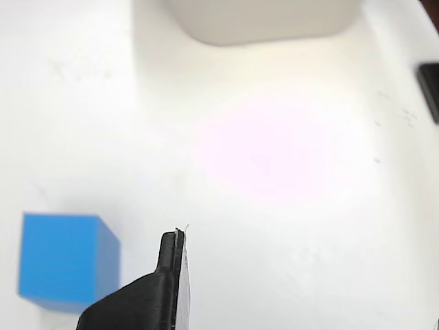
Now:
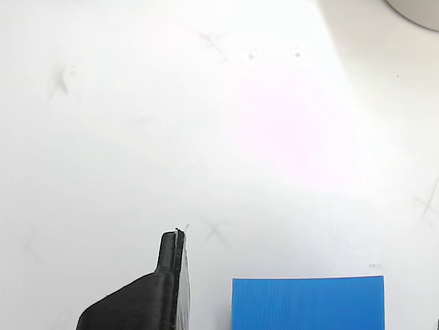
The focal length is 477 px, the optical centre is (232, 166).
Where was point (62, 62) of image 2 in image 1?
out of view
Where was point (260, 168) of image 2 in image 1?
[64, 153]
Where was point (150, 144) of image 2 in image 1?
[10, 140]
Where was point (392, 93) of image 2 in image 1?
[159, 99]
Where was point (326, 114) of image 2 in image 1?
[110, 117]
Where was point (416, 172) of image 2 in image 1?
[163, 153]
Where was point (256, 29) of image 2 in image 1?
[81, 61]
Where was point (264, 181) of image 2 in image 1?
[65, 161]
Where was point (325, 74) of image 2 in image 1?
[116, 90]
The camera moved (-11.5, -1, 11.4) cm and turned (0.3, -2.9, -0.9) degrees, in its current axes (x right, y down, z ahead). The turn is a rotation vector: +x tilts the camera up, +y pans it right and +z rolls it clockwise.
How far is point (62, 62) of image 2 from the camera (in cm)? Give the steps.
In image 1: out of view, so can't triangulate
Depth by eye ~ 24.6 cm
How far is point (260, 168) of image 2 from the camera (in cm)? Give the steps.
In image 1: (64, 153)
Lens distortion: too large to triangulate
Depth by eye ~ 20.9 cm
